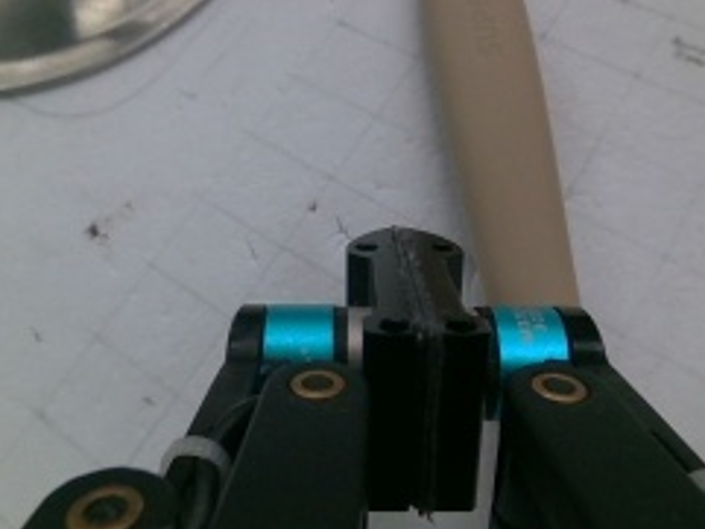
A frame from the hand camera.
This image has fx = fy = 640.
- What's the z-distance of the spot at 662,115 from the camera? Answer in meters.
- It's 0.145m away.
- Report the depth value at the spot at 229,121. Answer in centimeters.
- Close to 15.8cm.
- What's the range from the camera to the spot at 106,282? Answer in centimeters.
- Approximately 14.6cm.
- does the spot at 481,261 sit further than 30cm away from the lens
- no
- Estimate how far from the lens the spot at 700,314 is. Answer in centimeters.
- Roughly 12.8cm from the viewpoint.
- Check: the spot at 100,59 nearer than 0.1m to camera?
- no
